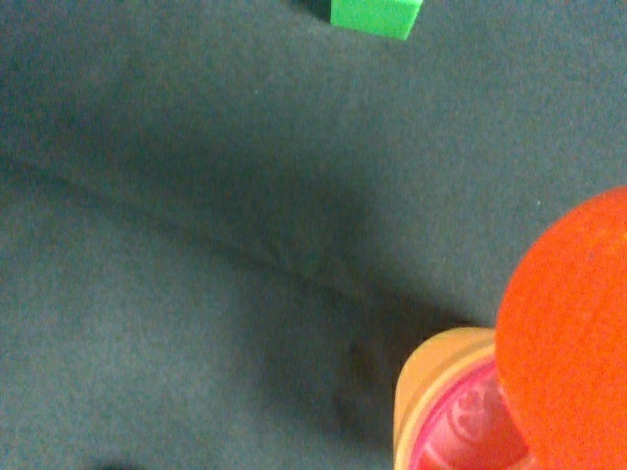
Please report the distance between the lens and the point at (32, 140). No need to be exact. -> About 24 centimeters
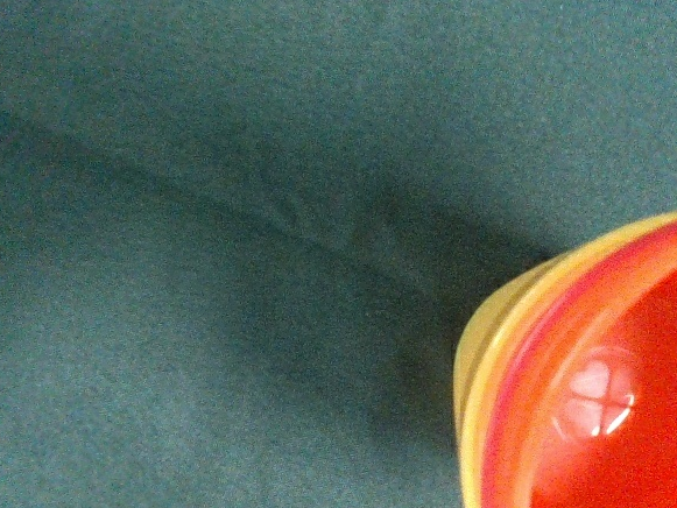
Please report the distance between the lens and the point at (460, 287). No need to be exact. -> About 19 centimeters
